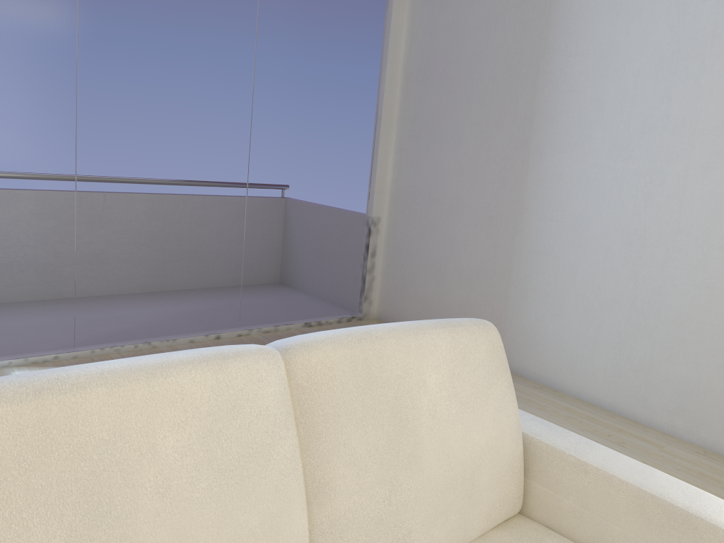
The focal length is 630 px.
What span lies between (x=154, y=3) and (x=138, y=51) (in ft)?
0.86

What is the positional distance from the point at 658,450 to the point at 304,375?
92.7 inches

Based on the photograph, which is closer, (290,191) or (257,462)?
(257,462)

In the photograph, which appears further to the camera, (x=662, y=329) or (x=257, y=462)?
(x=662, y=329)

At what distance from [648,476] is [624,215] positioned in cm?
209

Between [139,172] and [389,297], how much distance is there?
6.53 feet

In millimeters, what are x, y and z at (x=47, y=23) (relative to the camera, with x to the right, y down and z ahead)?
(-1494, -1175, 2973)

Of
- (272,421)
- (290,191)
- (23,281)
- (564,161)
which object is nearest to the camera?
(272,421)

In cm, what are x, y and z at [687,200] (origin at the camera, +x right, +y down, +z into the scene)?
(155, -34, 298)

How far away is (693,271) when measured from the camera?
298 cm

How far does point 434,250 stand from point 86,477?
349cm

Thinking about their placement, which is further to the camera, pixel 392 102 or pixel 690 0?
pixel 392 102

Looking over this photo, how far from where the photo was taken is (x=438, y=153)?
13.7ft

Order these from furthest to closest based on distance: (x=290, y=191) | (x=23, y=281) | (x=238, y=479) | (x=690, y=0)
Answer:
(x=290, y=191)
(x=23, y=281)
(x=690, y=0)
(x=238, y=479)

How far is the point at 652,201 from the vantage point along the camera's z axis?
3106mm

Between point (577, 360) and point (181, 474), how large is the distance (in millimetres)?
2895

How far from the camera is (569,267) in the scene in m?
3.47

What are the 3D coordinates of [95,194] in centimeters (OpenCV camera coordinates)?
(-139, -40, 327)

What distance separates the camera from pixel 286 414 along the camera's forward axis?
115 cm

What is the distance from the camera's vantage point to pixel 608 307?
331cm

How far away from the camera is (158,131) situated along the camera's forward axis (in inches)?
135

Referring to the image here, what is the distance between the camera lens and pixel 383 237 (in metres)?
4.62

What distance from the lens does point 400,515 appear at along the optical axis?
49.5 inches
